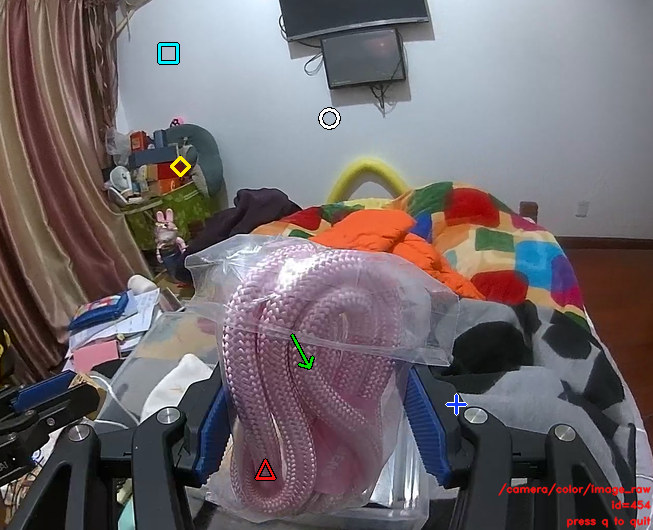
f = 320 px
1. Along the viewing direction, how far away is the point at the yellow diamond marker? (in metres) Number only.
1.678
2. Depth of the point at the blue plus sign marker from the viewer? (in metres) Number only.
0.082
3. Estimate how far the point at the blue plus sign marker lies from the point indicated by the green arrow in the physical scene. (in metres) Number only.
0.045
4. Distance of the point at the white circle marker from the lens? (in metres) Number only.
1.597
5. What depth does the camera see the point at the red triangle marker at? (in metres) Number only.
0.089
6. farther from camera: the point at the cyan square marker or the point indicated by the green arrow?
point at the cyan square marker
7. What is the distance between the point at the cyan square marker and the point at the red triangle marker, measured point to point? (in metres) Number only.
2.256
